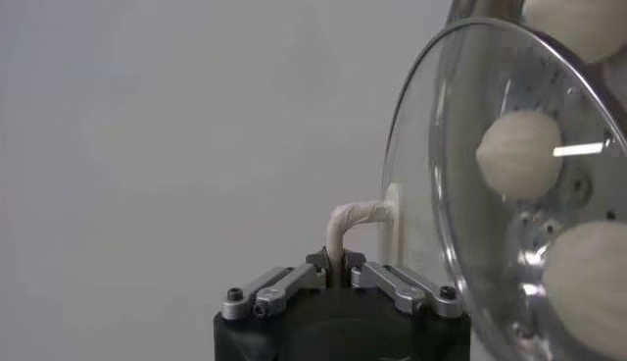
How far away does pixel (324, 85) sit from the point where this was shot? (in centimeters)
Close to 56.5 centimeters.
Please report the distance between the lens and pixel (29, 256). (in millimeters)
Somewhere near 534 millimeters.
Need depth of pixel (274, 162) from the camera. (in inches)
The depth is 22.0 inches.
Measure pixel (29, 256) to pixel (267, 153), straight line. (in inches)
Approximately 17.0 inches.
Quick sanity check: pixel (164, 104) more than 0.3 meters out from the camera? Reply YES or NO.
YES.
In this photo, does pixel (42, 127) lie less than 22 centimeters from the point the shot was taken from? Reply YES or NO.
NO.
